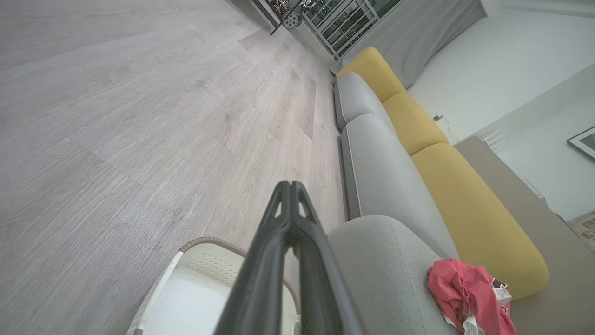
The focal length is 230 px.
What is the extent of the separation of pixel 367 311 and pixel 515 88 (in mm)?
2633

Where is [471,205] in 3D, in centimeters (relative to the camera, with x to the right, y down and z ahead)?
(106.5, 27.7, 135.3)

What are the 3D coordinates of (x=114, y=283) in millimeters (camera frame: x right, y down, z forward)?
(-333, 227, 402)

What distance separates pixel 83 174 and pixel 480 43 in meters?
3.981

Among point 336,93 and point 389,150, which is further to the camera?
point 336,93

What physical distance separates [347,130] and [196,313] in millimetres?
1573

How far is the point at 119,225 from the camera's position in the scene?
459 millimetres

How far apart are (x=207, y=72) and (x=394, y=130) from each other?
1.731 meters

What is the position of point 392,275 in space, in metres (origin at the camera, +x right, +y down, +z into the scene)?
(0.236, 0.282, 0.551)

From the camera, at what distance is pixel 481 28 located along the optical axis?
303.3cm

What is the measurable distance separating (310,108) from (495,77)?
2.088 metres

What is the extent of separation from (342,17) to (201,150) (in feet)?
11.821

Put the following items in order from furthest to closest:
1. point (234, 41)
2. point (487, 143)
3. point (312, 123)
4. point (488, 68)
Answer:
point (488, 68), point (487, 143), point (312, 123), point (234, 41)

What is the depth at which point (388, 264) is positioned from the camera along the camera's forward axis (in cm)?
57.6

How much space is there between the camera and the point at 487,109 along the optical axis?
2118 millimetres

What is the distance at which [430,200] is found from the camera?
131.4 centimetres

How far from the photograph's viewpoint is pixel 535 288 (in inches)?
39.99

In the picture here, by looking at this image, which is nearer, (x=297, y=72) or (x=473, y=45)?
(x=297, y=72)

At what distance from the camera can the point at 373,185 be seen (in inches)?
46.42

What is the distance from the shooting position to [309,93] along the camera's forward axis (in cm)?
202.0

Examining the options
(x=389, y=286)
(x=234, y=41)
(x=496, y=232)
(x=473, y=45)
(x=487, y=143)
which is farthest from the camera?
(x=473, y=45)

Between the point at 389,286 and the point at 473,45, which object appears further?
the point at 473,45

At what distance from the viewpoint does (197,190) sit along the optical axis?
643 mm
